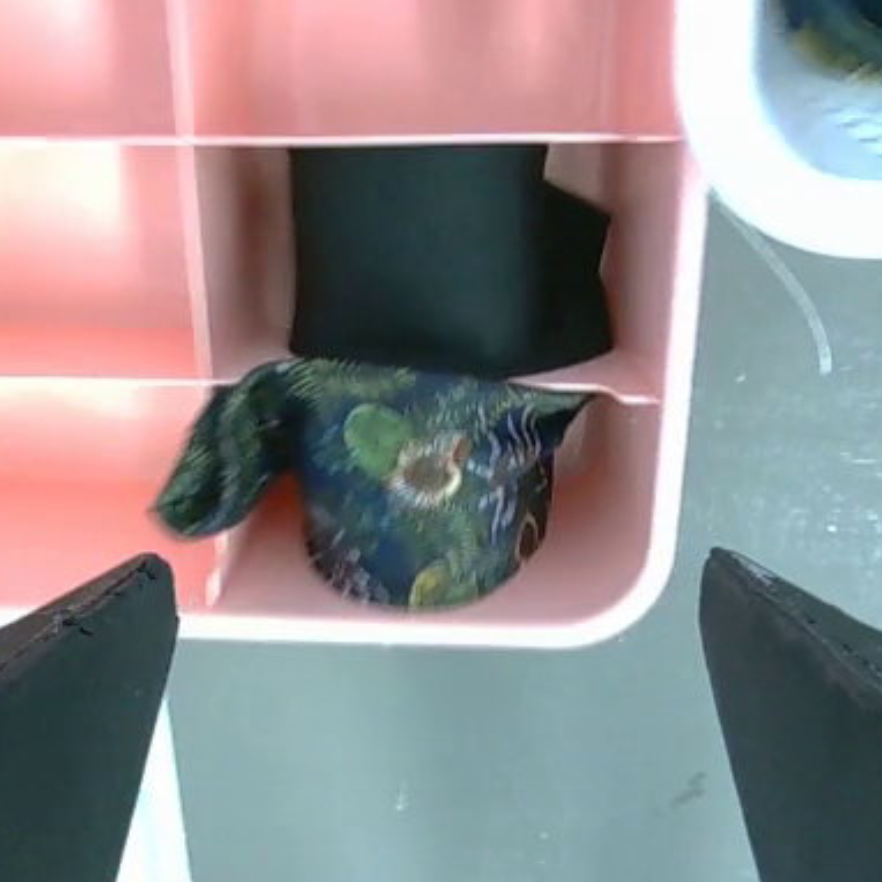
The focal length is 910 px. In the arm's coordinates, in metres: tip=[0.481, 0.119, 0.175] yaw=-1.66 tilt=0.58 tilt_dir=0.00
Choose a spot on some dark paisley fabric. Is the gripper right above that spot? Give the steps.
Dark paisley fabric: at (423, 469)
Going straight down, the gripper lands at: (454, 448)
Error right in the image ≈ -0.008 m
Error up in the image ≈ -0.006 m
Image right, in the arm's axes = (cos(yaw), sin(yaw)) = (cos(-1.66), sin(-1.66)) = (-0.089, -0.996)
Image up, in the arm's axes = (-sin(yaw), cos(yaw)) = (0.996, -0.089)
Move = error right × image right + error up × image up = -0.008 × (-0.089, -0.996) + (-0.006) × (0.996, -0.089) = (-0.005, 0.009) m
Goal = tip + move = (0.481, 0.119) + (-0.005, 0.009) = (0.476, 0.128) m
Length of the move = √((-0.005)² + 0.009²) = 0.010 m
Lined up (within 0.02 m)? 0.010 < 0.02, so yes
